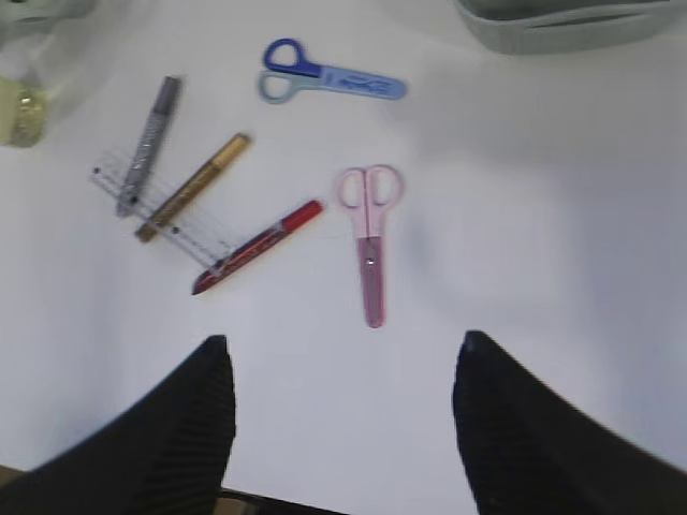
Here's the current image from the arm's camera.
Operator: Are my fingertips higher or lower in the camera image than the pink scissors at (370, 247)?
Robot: lower
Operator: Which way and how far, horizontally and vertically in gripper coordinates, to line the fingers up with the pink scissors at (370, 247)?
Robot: 2.8 cm right, 10.0 cm down
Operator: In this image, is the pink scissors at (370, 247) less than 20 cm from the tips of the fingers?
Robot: no
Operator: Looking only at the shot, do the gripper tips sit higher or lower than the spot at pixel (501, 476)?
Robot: higher
